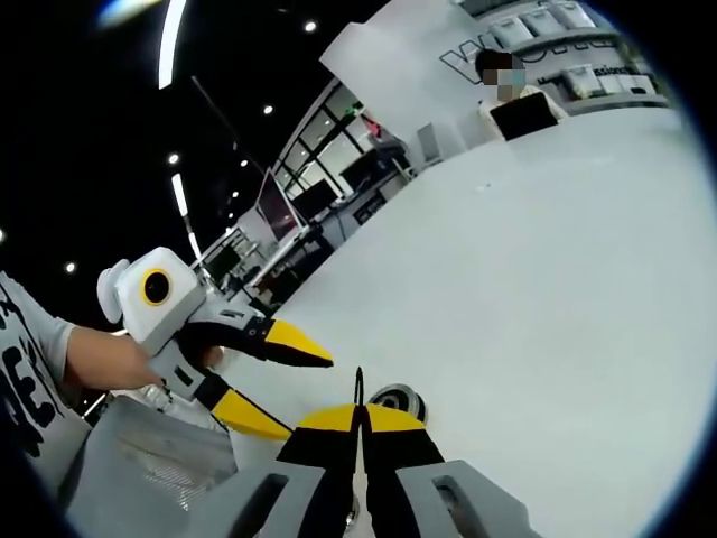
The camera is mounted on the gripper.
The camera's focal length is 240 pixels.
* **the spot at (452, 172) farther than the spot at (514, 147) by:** 18 cm
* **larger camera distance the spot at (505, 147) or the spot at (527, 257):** The spot at (505, 147)
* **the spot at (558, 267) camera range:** 15 cm
